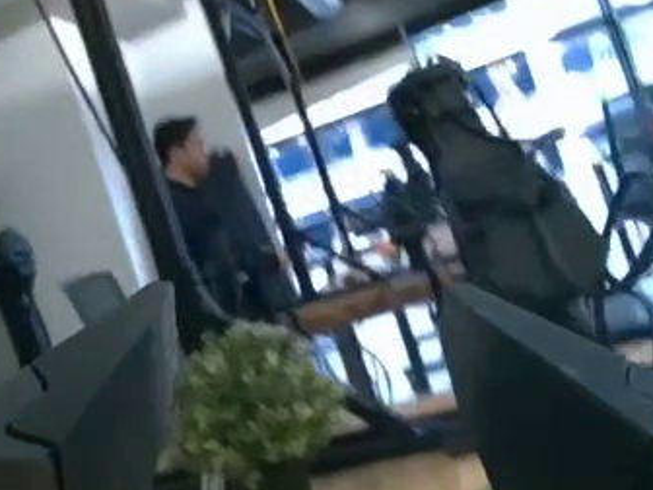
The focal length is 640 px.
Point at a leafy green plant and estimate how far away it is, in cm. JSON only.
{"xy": [257, 397], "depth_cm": 62.4}
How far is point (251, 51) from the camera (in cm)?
296.6
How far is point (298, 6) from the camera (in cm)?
446.5
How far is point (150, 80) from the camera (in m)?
4.246
